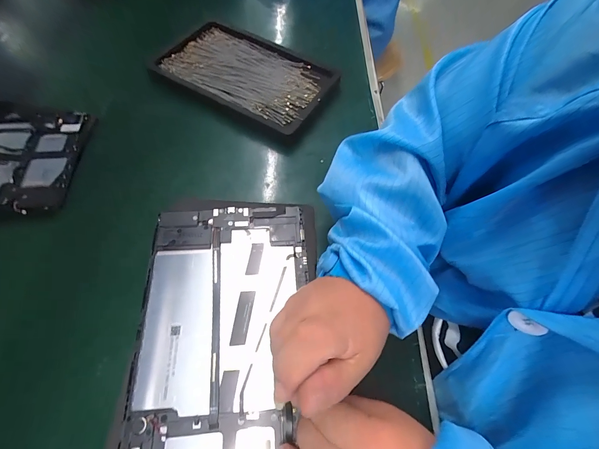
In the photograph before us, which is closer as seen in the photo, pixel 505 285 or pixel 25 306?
pixel 505 285

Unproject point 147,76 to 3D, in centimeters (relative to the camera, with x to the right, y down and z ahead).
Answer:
(-21.3, -20.8, 40.1)

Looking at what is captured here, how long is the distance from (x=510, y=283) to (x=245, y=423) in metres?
0.216

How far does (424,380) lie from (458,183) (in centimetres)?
17.9

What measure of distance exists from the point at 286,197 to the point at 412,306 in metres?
0.193

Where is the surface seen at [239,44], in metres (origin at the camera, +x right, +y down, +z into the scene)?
(-0.094, -0.283, 0.448)

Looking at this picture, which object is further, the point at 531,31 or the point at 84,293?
the point at 84,293

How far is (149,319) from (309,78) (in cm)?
37.4

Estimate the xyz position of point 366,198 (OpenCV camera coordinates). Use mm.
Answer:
(52, -20, 222)

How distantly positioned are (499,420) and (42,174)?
504 millimetres

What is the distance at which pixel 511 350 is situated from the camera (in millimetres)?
195

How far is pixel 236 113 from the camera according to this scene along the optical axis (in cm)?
37.5

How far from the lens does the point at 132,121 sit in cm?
38.9

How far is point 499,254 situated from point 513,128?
0.273 ft

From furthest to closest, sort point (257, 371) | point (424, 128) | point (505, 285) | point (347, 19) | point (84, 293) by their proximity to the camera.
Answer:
1. point (347, 19)
2. point (84, 293)
3. point (257, 371)
4. point (424, 128)
5. point (505, 285)

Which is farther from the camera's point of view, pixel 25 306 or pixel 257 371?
pixel 25 306

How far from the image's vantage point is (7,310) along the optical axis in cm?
41.0

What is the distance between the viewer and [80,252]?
439 millimetres

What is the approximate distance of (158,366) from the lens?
23.3cm

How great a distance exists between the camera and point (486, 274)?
0.673 ft

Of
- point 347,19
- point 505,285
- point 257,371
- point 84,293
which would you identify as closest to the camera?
point 505,285

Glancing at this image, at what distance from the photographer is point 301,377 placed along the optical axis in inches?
5.99

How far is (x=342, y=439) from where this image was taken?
0.596 feet
